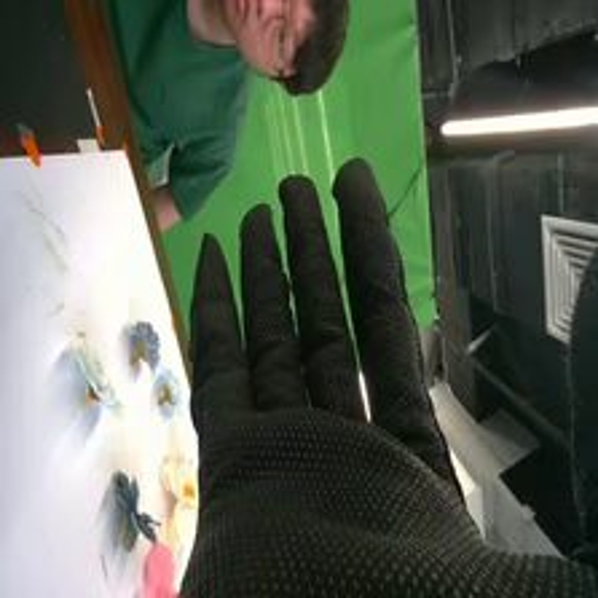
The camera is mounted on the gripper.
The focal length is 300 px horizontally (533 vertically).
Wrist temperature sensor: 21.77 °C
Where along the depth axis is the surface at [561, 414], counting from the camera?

Approx. 64.1 inches.

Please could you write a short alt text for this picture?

A black-gloved hand beside a white surface with colourful flowers, with a person and a green backdrop behind.

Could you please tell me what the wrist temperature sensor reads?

The wrist temperature sensor reads 21.77 °C.

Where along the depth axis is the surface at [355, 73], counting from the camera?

Approx. 45.4 inches.

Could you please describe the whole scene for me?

A black textured glove or glove-like hand reaches into the middle of the view, with its fingers spread slightly apart. On the left is a white surface with blue, pale yellow and pink flowers, and a person in a green shirt appears at the top, in front of a bright green backdrop. The right side shows dark walls, a lit tube light and a white vent.

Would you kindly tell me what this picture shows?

It shows a black hand with a textured covering next to flowers on a white surface, while a person in green is partly visible against a green screen-like backdrop.

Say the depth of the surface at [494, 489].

Approx. 76.2 inches.

